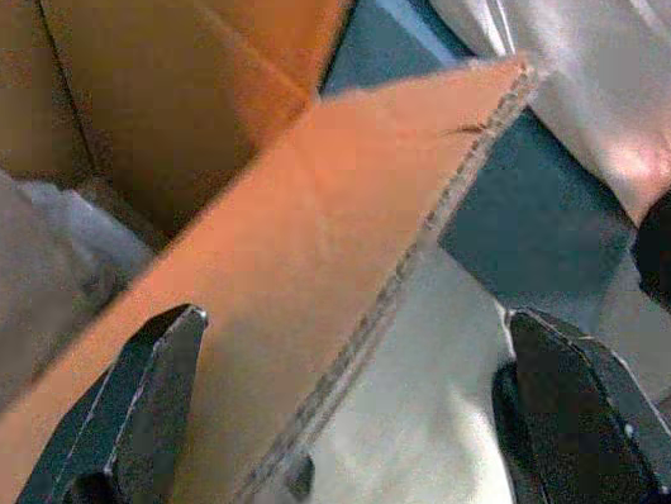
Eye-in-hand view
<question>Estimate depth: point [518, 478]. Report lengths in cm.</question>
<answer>The depth is 57.0 centimetres.</answer>
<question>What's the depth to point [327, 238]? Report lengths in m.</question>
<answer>0.129 metres, roughly.</answer>
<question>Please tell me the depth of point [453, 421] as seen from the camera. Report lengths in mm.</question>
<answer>Point [453, 421] sits about 574 millimetres away.</answer>
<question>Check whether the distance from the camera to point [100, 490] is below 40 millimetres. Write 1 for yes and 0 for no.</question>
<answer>0</answer>
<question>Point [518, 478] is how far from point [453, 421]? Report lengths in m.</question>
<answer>approx 0.095 metres</answer>
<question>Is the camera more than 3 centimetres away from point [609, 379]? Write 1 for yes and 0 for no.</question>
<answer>1</answer>
